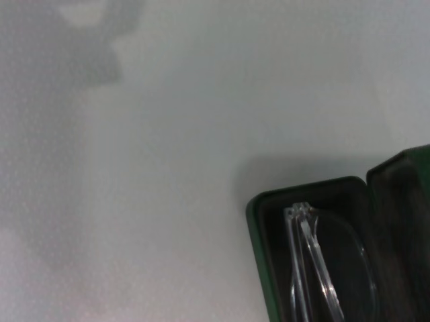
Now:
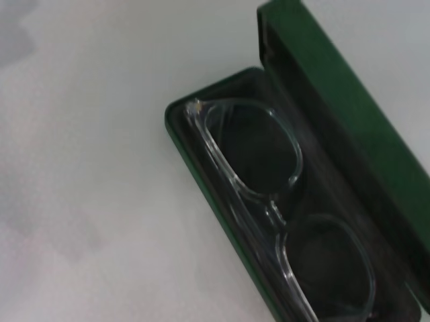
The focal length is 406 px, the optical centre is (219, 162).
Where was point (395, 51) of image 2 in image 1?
out of view
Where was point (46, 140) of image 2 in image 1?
[124, 191]
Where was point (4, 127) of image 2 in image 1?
[86, 164]
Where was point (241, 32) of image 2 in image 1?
[346, 129]
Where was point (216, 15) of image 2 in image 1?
[325, 104]
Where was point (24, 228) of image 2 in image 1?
[77, 282]
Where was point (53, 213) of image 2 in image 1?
[110, 274]
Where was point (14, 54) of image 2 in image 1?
[116, 87]
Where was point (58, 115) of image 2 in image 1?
[144, 167]
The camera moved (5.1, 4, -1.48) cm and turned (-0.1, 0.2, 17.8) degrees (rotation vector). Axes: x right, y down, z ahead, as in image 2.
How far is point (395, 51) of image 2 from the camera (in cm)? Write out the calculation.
Same point in image 1: out of view, so can't triangulate
Depth ≈ 26.7 cm
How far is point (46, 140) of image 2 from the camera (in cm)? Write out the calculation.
Same point in image 1: (124, 191)
Lens distortion: small
Without the rotation = (124, 191) rotated by (0.1, -0.2, -17.8) degrees = (136, 218)
Shift in x = 136 - 46 = 90 px
Pixels from centre = 136 - 219 = -83 px
Depth = (focal length × move right - pixels from centre × move ahead) / shift = (406 × 5.1 - (-83) × (-1.48)) / 90 = (2070.6 - 122.84) / 90 = 1947.76 / 90 = 21.6 cm
